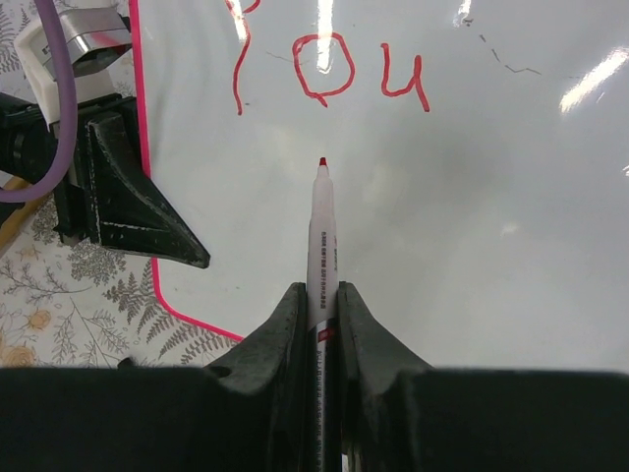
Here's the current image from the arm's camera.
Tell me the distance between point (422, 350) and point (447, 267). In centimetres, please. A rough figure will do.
7

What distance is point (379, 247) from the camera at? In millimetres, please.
270

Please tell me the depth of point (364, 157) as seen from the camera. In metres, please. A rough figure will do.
0.25

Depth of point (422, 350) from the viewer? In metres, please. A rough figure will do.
0.30

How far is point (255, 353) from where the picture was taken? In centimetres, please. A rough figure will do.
9

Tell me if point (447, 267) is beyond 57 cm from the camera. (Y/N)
N.

